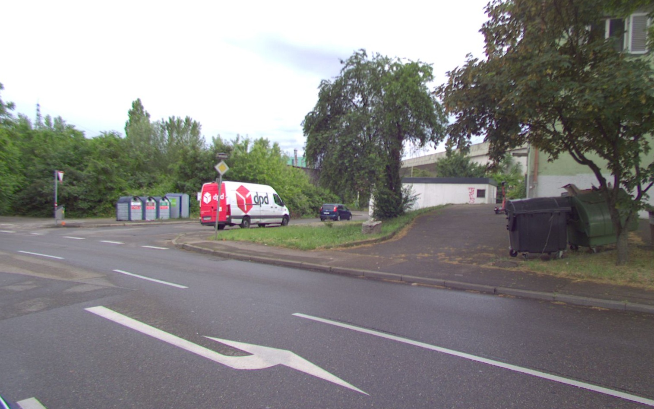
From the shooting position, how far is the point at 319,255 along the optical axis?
1216 centimetres

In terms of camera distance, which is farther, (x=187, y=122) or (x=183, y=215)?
(x=187, y=122)

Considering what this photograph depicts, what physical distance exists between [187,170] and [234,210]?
1682cm

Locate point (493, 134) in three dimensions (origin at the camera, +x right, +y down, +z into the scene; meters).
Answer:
(3.87, -1.59, 9.78)

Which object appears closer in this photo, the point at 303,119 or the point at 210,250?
the point at 210,250

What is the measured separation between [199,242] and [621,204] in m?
14.1

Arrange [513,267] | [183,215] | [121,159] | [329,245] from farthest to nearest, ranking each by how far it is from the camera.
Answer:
[121,159], [183,215], [329,245], [513,267]

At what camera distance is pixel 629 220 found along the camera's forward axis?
9.40m

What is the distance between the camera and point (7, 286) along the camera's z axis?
8423 mm

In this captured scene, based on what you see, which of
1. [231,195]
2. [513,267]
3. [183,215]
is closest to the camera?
[513,267]

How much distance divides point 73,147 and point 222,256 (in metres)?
34.7

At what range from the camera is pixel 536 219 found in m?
9.63

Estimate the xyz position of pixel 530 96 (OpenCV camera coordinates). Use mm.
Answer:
(3488, -1804, 7167)

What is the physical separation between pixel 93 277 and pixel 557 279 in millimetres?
9429

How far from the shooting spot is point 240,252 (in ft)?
43.9

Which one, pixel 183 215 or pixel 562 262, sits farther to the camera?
pixel 183 215

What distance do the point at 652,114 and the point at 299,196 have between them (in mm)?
39412

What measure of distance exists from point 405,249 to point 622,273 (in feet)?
18.0

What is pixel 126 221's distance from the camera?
29954 mm

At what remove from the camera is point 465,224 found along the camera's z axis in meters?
15.1

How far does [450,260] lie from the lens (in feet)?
35.1

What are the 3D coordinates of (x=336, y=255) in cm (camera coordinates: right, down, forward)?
(27, 137, 1181)

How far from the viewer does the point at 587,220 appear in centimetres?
940
